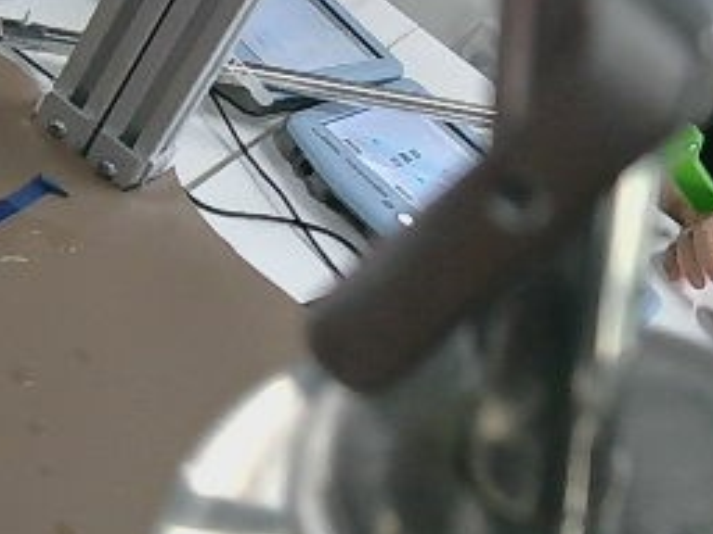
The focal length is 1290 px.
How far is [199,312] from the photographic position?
0.62 metres

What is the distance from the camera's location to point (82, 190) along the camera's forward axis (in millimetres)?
637

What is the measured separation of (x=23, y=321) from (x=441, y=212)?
453 millimetres

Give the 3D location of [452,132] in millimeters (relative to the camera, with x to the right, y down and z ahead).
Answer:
(82, -116, 1101)

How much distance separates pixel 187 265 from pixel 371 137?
392 mm

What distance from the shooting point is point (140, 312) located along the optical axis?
599mm

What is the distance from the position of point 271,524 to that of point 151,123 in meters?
0.50

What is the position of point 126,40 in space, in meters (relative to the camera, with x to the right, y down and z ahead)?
(-0.110, -0.109, 0.612)

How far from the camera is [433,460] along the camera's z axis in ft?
0.48

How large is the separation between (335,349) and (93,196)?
0.52 m

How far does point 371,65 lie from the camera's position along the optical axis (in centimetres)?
109.8

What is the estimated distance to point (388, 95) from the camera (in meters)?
1.01

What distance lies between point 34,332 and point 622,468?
440 mm

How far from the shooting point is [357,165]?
965mm

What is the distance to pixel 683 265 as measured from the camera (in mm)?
1182

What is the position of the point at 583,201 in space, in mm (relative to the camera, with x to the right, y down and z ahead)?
(21, -6, 119)

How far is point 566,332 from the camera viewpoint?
13.3cm
